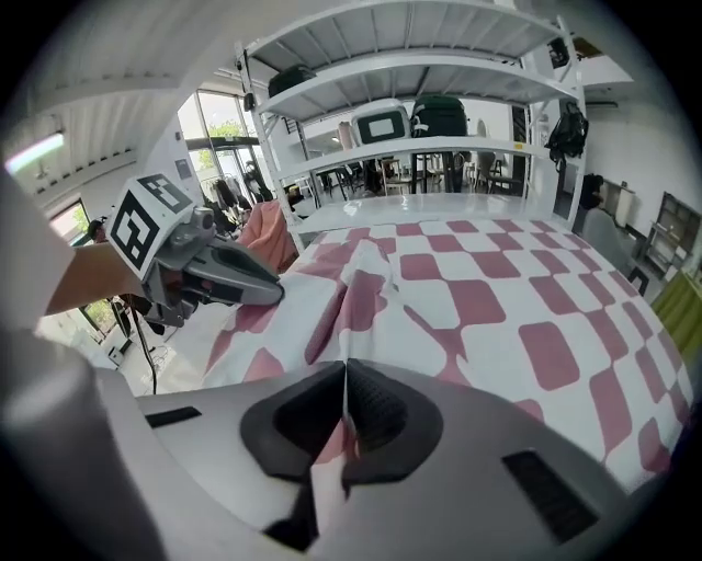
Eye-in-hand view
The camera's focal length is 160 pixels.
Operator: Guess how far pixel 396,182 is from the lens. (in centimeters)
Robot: Pixel 396,182 sits about 178.1cm away.
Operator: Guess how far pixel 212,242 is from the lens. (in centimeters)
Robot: Pixel 212,242 sits about 16.7cm away.
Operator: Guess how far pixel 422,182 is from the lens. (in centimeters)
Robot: Pixel 422,182 sits about 185.3cm away.
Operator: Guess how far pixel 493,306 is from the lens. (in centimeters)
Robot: Pixel 493,306 sits about 17.8cm away.
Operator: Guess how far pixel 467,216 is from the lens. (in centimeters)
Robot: Pixel 467,216 sits about 78.9cm away.
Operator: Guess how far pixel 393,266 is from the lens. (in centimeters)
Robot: Pixel 393,266 sits about 29.6cm away.
